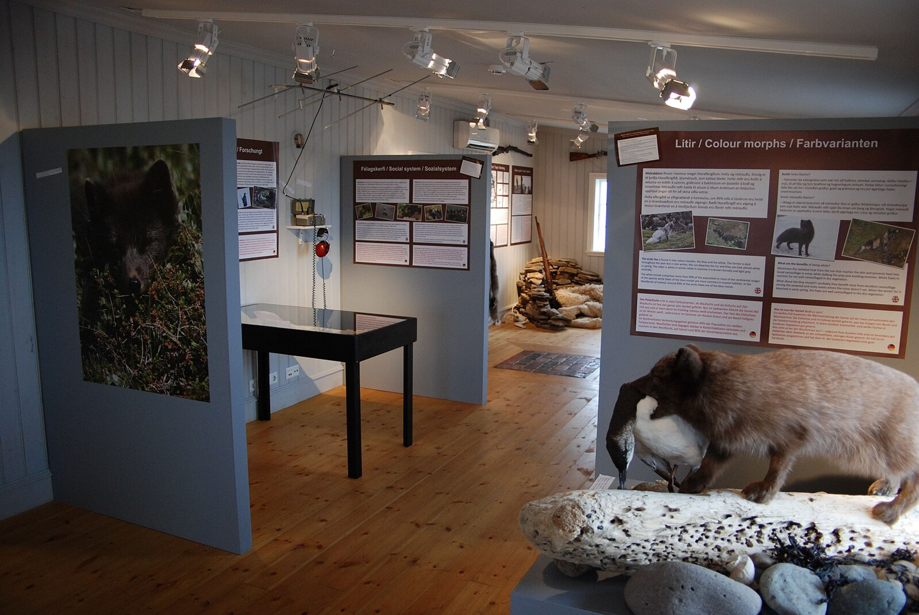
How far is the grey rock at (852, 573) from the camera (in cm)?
170.8
